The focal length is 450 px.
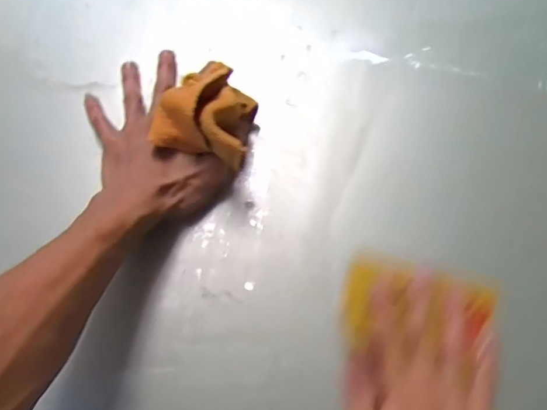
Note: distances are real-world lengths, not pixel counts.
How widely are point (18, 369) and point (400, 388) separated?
0.23 metres

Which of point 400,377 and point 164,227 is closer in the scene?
point 400,377

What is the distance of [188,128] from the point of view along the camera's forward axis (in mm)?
348

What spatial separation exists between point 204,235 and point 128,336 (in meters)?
0.10

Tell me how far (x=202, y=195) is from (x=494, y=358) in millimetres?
256

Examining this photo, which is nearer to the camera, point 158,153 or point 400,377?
point 400,377

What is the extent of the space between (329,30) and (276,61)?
66 mm

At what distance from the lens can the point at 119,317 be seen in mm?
346

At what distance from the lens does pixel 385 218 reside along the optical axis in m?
0.39

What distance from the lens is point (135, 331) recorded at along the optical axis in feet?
1.14

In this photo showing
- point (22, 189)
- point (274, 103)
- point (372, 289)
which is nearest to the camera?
point (372, 289)

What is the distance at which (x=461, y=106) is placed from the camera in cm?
43.7

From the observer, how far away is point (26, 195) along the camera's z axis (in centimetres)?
73.1

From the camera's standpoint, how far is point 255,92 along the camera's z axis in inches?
16.50

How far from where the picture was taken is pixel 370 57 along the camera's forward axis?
0.45m

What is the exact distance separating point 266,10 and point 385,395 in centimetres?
37.5

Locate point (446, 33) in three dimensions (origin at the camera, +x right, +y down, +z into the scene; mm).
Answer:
(183, -181, 482)

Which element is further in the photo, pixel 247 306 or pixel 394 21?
pixel 394 21

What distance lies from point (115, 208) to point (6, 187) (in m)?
0.47

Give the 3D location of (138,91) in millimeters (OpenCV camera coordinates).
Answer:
(-124, -104, 423)

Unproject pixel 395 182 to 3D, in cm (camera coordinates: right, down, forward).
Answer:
(10.9, -2.0, 40.2)

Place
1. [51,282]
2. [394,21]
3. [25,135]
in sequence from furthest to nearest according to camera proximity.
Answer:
[25,135] → [394,21] → [51,282]

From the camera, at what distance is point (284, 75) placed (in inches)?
17.01
